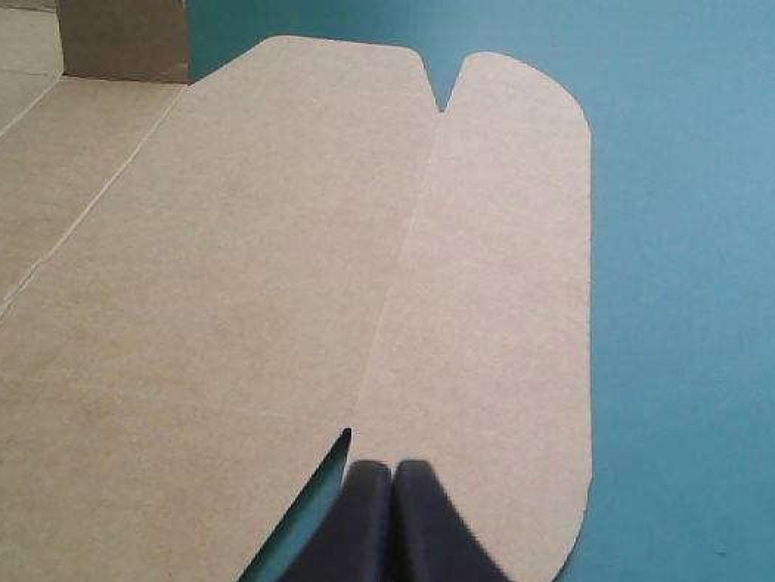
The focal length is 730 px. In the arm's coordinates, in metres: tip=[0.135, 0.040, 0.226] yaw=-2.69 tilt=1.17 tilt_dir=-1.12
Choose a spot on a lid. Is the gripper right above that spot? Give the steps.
Lid: at (279, 296)
Spot straight below the gripper: below the image
Error right in the image ~ -0.053 m
Error up in the image ~ 0.207 m
Image right, in the arm's axes = (cos(yaw), sin(yaw)) = (cos(-2.69), sin(-2.69)) = (-0.900, -0.436)
Image up, in the arm's axes = (-sin(yaw), cos(yaw)) = (0.436, -0.900)
Move = error right * image right + error up * image up = -0.053 * (-0.900, -0.436) + 0.207 * (0.436, -0.900) = (0.138, -0.163) m
Target = tip + move = (0.135, 0.040) + (0.138, -0.163) = (0.273, -0.123) m
Length of the move = sqrt(0.138**2 + (-0.163)**2) = 0.214 m
Lined up (within 0.02 m)? 0.214 >= 0.02, so no
